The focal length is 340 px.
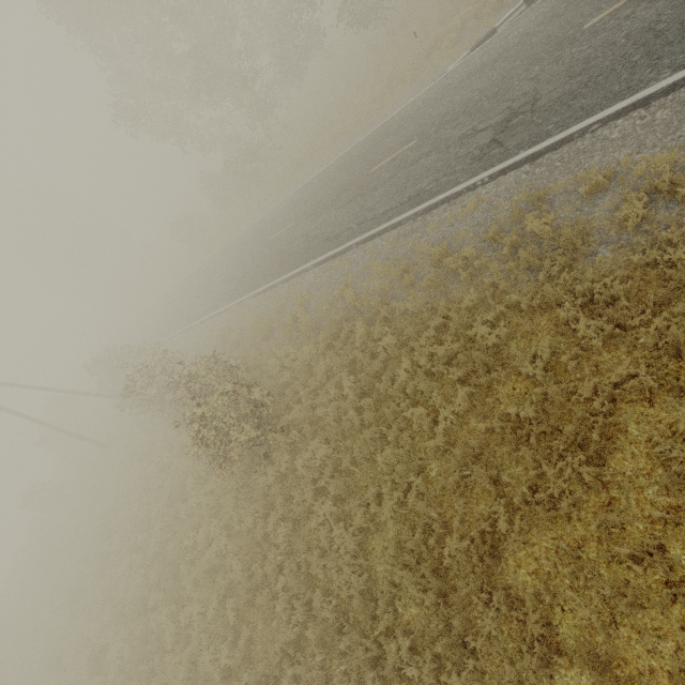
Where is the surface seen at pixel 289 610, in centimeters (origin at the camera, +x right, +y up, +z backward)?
(-119, -601, -767)

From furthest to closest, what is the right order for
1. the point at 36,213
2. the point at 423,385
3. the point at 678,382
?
the point at 36,213
the point at 423,385
the point at 678,382

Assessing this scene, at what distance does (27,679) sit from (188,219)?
109ft

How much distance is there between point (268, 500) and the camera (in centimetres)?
978

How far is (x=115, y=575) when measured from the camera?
14.4m

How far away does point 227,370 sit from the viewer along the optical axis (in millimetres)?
12523

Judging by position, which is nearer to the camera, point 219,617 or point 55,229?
point 219,617

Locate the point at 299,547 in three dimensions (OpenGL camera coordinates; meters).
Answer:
(-1.09, -5.14, -8.59)

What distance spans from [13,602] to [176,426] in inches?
1083

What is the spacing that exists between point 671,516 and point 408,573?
3876mm

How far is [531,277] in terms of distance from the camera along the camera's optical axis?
7.32m

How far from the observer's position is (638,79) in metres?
7.34

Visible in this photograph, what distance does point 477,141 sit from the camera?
33.3 feet

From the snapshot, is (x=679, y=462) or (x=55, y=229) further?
(x=55, y=229)

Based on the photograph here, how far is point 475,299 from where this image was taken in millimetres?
7969

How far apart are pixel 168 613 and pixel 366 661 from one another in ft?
25.6

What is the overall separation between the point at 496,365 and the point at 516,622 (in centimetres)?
425

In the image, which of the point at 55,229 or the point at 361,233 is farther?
the point at 55,229

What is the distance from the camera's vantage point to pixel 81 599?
15617 millimetres

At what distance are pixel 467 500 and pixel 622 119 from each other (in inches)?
338

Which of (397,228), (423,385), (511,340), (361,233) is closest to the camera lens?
(511,340)

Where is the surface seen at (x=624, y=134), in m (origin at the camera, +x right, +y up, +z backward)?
(5.93, 4.38, -7.20)

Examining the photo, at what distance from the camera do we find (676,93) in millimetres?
6766
